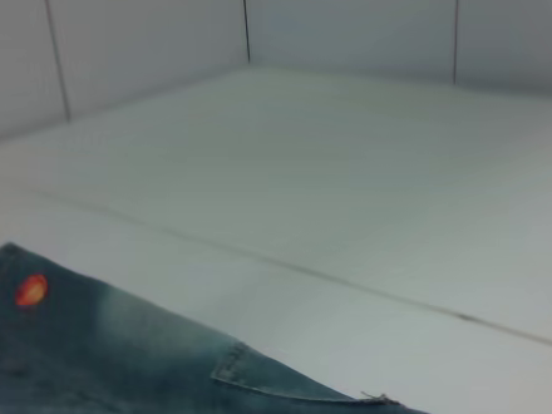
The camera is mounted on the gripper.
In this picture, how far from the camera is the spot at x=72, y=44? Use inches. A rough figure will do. 40 inches
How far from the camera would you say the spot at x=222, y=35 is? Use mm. 1209 millimeters
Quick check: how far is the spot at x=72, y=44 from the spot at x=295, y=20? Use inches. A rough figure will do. 14 inches
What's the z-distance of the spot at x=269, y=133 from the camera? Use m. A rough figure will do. 0.93 meters
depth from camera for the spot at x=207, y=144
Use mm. 912 millimeters
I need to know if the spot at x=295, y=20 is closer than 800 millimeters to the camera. nope
